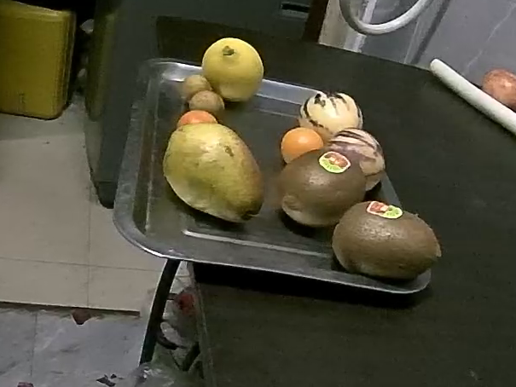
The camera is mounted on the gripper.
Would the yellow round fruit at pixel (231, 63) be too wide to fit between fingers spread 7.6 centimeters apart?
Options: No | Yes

No

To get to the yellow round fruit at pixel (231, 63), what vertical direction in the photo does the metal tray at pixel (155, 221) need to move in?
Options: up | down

up

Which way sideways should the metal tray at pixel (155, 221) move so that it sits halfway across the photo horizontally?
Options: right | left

right

